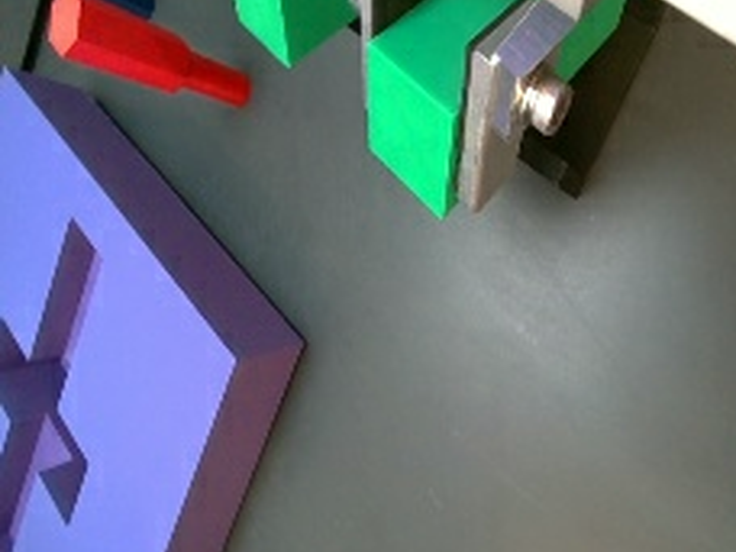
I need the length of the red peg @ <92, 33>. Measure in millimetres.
around 95 mm

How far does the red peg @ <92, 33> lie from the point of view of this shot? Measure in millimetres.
around 210 mm

